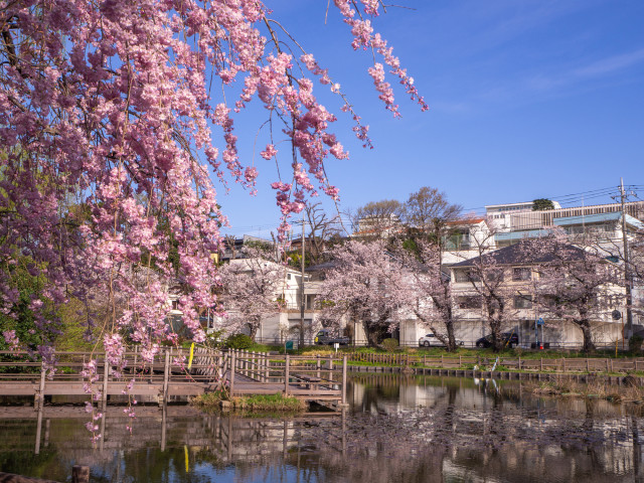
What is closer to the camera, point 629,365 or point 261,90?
point 261,90

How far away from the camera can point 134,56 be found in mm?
4820

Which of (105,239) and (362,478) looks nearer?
(105,239)

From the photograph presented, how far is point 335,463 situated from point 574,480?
4.67 metres

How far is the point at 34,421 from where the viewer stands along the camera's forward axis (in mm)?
16922

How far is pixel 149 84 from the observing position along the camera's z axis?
4871mm

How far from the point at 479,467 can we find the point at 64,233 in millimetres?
9694

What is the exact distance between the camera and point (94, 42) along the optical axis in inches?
207

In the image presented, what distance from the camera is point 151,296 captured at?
5.42 meters

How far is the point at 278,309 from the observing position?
53344mm

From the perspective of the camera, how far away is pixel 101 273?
247 inches

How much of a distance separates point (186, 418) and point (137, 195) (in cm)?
1341

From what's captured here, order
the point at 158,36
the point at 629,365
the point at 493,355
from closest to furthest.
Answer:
the point at 158,36 < the point at 629,365 < the point at 493,355

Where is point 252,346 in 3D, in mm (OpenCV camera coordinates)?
(-5693, 8561, 48625)

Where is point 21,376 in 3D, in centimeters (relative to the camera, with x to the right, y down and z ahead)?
(-980, 442, 1948)

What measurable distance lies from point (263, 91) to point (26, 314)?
17.2 m

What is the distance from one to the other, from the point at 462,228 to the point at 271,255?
728 inches

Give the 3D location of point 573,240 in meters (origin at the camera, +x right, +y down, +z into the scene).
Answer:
(18.25, -0.04, 43.41)

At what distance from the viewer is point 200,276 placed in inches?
230

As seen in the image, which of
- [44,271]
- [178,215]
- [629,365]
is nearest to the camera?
[178,215]

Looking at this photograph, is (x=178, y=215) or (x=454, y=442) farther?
(x=454, y=442)

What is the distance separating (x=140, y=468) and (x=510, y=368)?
29225mm

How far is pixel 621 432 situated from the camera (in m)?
17.2
